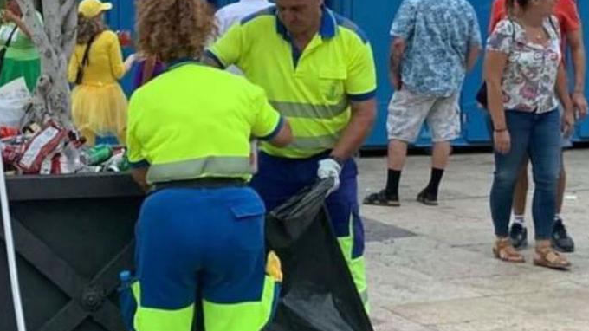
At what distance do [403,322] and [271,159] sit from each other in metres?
1.71

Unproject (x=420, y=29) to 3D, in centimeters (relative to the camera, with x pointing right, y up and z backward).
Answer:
(93, 101, -1050)

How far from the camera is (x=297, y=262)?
5.46m

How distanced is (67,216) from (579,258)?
4.47m

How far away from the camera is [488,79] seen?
8136 mm

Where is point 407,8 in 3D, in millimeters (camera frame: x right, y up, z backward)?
(841, 1171, -10539)

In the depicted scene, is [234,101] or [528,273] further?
[528,273]

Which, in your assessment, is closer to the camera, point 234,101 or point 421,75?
point 234,101

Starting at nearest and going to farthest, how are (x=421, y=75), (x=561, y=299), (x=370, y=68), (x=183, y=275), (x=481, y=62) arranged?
(x=183, y=275), (x=370, y=68), (x=561, y=299), (x=421, y=75), (x=481, y=62)

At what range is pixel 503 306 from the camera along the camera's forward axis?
24.8 feet

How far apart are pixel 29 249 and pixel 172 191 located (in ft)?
2.47

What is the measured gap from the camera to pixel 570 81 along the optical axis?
12.0m

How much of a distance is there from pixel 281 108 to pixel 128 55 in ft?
21.5

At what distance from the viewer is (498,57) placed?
8.08m

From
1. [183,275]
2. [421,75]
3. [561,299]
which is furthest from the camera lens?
[421,75]

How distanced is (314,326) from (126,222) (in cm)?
83

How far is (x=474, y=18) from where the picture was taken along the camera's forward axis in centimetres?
1071

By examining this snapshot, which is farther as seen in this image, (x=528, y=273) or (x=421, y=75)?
(x=421, y=75)

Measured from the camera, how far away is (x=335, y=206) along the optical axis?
578 cm

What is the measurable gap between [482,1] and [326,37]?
26.0ft

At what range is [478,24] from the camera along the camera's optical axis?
12269mm

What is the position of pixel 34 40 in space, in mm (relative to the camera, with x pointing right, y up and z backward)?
(-1881, 905, -10105)

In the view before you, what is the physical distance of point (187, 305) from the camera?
4.77 meters
